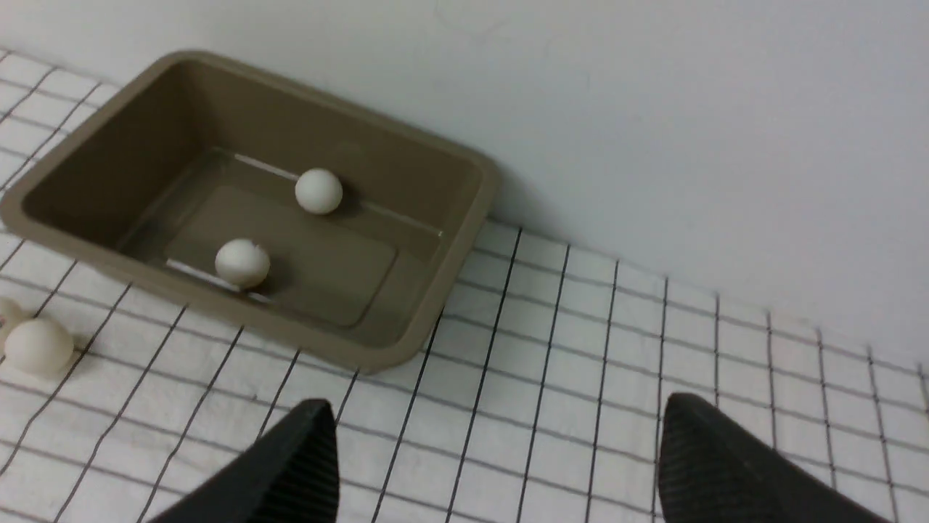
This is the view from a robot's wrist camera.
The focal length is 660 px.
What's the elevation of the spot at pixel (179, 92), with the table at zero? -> 6.6 centimetres
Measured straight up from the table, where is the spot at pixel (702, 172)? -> 13.3 centimetres
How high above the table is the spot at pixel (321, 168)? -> 2.1 centimetres
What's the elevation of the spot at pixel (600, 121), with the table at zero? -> 15.0 centimetres
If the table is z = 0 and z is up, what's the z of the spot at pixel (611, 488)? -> 0.0 centimetres
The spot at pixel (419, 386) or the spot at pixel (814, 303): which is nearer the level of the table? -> the spot at pixel (419, 386)
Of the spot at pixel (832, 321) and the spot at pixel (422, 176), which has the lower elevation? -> the spot at pixel (832, 321)
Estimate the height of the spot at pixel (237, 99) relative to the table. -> 6.6 centimetres
